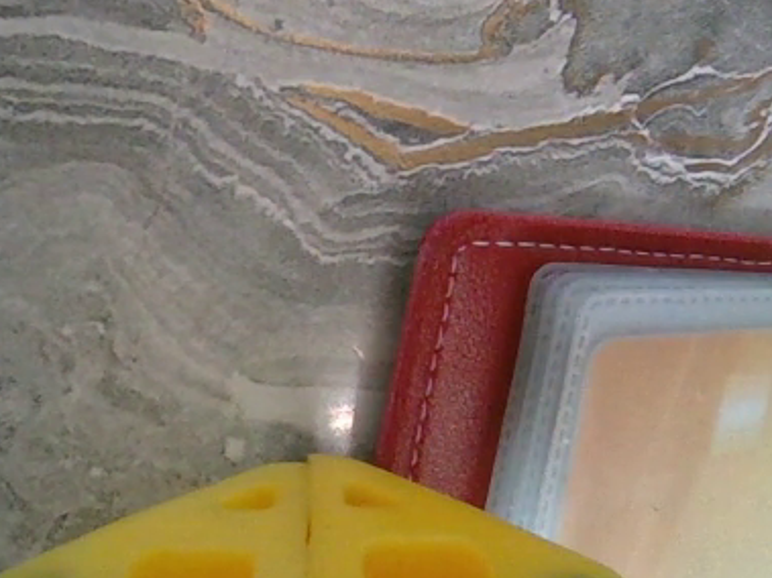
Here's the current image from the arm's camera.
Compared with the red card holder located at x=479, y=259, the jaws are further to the left in the image.
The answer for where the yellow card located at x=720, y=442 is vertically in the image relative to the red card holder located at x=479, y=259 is down.
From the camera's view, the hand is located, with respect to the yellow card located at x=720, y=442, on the left.
